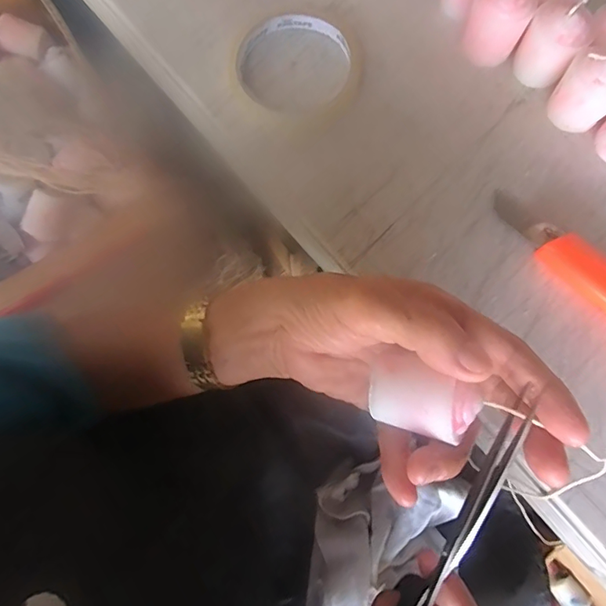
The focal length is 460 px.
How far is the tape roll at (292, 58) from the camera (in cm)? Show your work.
Endpoints: (234, 64), (351, 64)
Real size: about 8.0 cm
Size in the image = 351 - 234 = 117 px
Depth = focal length * real size / size in the image = 460 * 8.0 / 117 = 31.5 cm
